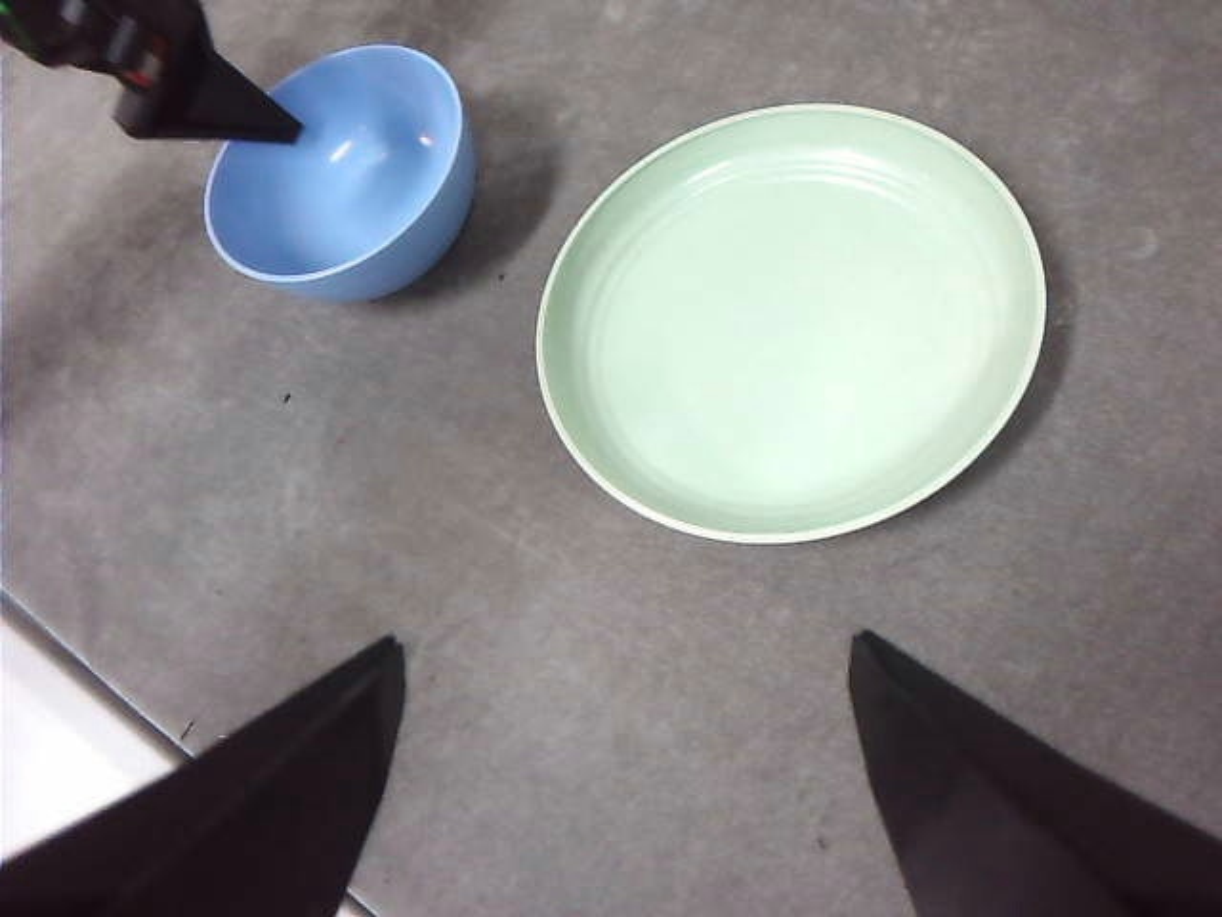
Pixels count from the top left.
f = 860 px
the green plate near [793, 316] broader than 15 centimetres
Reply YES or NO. YES
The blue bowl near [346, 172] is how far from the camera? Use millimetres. Depth: 455 millimetres.
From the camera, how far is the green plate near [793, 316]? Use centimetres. Its depth is about 36.5 centimetres.
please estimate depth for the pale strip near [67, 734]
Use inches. Its depth is about 15.1 inches.
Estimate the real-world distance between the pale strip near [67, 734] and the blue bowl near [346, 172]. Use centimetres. About 30.0 centimetres, straight-line.
